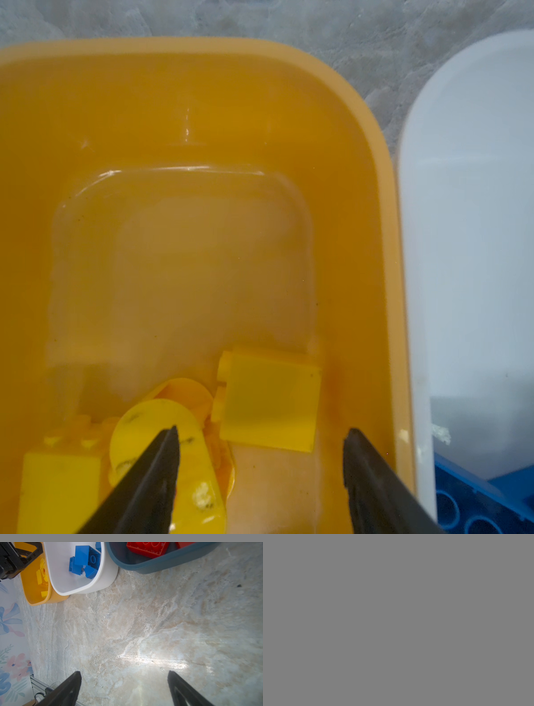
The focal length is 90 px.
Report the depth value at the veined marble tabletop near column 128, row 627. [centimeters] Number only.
21.0

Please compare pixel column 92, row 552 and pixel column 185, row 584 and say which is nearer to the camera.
pixel column 185, row 584

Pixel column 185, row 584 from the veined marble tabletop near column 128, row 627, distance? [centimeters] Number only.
12.9

